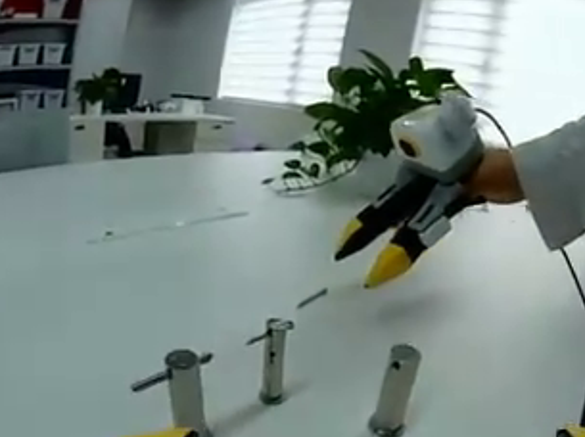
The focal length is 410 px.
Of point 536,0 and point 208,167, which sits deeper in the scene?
point 536,0
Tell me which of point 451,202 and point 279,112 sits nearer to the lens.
point 451,202
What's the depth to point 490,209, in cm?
107 centimetres
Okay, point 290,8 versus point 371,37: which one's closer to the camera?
point 371,37
